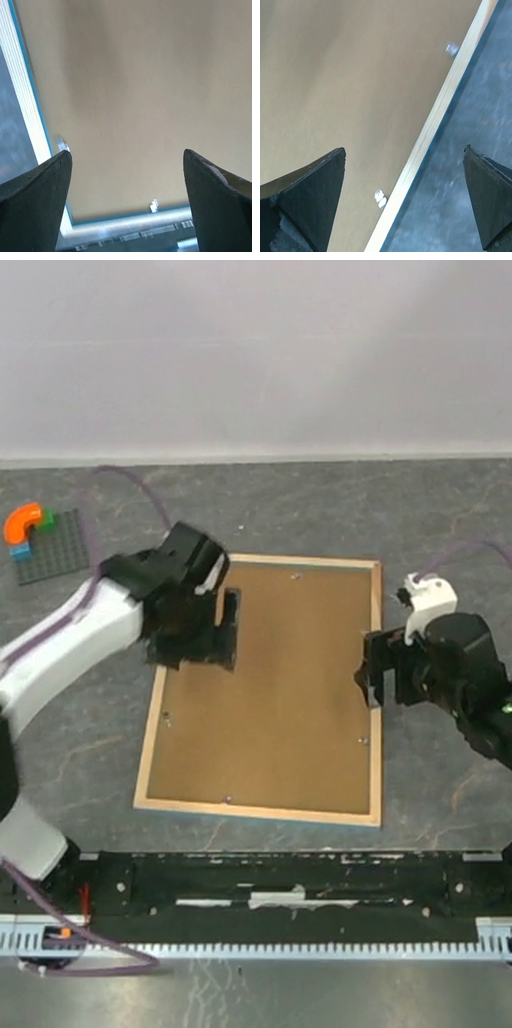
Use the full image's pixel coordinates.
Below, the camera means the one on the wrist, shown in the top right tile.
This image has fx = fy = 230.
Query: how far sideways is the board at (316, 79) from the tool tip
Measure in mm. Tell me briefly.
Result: Maybe 109 mm to the left.
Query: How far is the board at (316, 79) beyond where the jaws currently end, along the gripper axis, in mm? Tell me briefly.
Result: About 139 mm along the axis.
